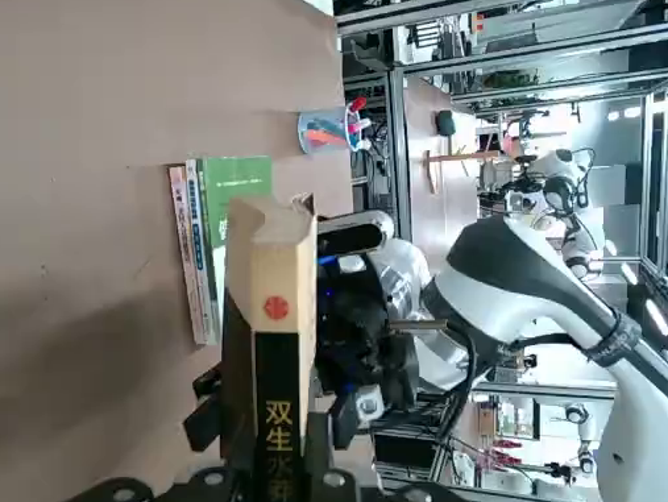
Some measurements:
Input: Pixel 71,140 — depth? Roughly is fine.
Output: about 489 millimeters
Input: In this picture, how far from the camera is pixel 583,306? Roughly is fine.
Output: about 406 millimeters
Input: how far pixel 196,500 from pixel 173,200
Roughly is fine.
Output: about 571 millimeters
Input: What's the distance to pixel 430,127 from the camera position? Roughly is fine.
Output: about 2286 millimeters
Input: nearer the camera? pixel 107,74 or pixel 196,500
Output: pixel 196,500
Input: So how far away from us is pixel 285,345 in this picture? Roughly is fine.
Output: about 112 millimeters
